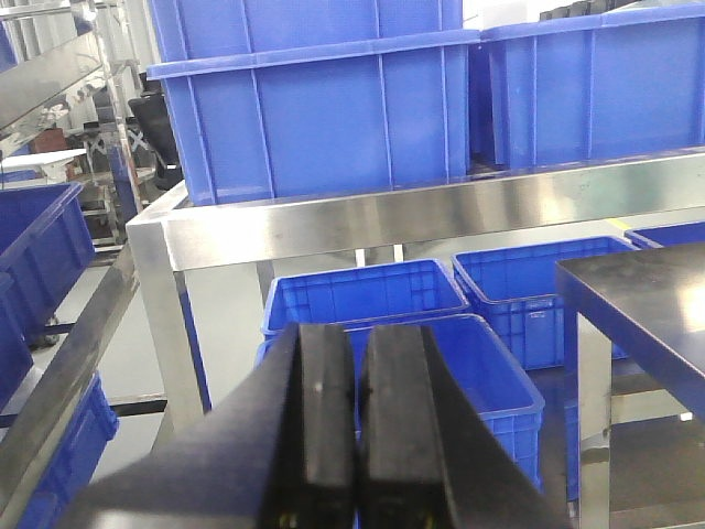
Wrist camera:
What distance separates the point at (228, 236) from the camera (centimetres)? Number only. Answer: 58.3
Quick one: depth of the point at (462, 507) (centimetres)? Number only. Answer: 6.4
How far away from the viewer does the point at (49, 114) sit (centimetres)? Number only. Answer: 97.1
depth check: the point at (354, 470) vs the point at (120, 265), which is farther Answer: point at (120, 265)
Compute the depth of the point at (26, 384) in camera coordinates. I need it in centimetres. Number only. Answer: 96.8
